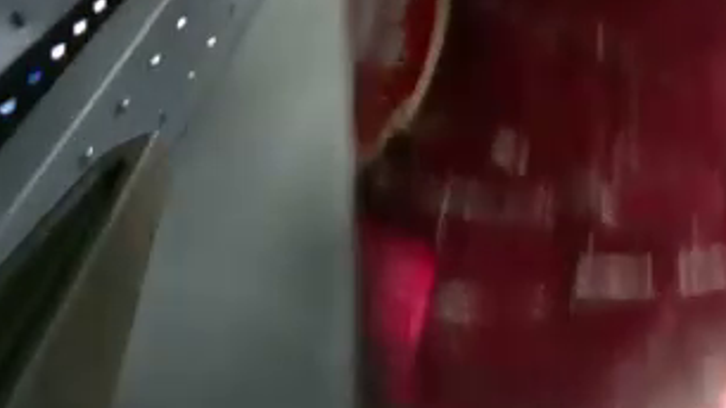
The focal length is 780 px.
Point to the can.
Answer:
(653, 162)

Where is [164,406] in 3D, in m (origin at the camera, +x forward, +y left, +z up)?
(0.227, 0.057, -0.058)

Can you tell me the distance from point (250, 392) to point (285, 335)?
0.02 m

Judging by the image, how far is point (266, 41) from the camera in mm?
361

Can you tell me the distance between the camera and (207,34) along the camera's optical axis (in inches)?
13.13

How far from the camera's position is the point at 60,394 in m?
0.09

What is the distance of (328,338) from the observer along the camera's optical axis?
0.25m

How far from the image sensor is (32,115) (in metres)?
0.24

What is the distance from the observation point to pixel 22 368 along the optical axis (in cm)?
8.2

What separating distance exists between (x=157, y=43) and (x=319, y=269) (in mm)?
108

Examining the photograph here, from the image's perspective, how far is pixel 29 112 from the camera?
0.792 feet

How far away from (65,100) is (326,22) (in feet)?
0.49

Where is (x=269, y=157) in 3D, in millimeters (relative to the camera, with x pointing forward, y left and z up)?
(310, 37, 18)

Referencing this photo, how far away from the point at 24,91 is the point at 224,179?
8.1 cm

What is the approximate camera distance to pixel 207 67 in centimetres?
33.3
